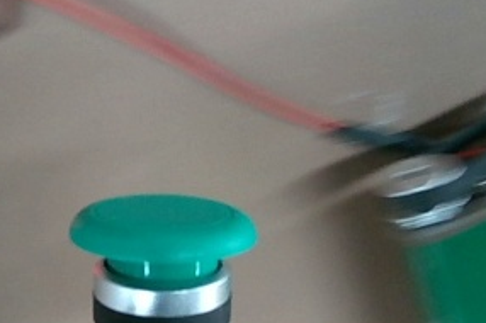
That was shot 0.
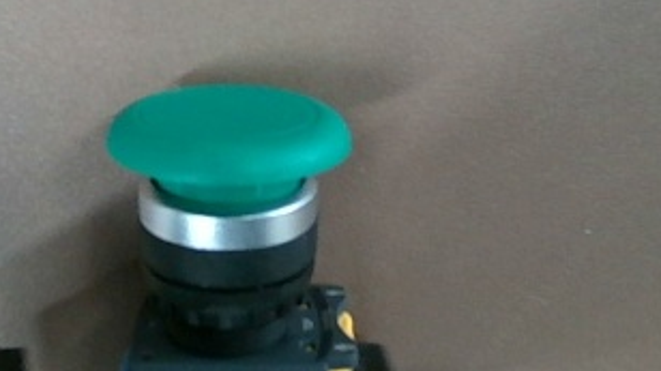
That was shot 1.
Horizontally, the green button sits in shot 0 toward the left.
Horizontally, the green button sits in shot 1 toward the left.
